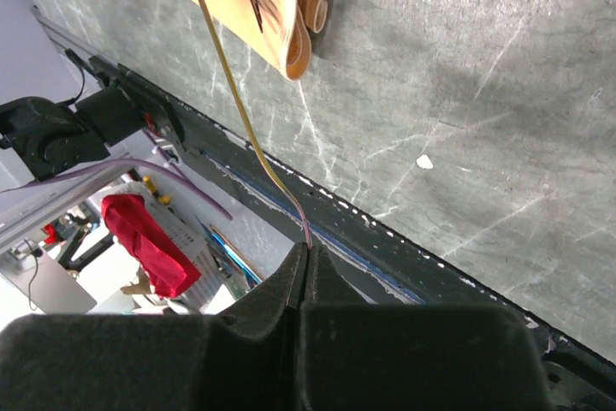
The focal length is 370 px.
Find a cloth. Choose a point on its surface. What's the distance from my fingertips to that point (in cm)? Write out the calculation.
Where the fingertips would meet: at (312, 250), depth ≈ 14.9 cm
Cloth: at (172, 273), depth ≈ 68.2 cm
Ahead = object depth − fingertip depth = 68.2 − 14.9 = 53.3 cm
Right of the fingertips ≈ -27.9 cm
Down from the fingertips ≈ 11.0 cm
Straight-line distance = √(ahead² + right² + down²) = √(53.3² + (-27.9)² + 11.0²) = 61.2 cm
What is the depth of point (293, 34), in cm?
17.6
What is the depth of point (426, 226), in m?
0.230
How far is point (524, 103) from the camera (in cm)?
13.9
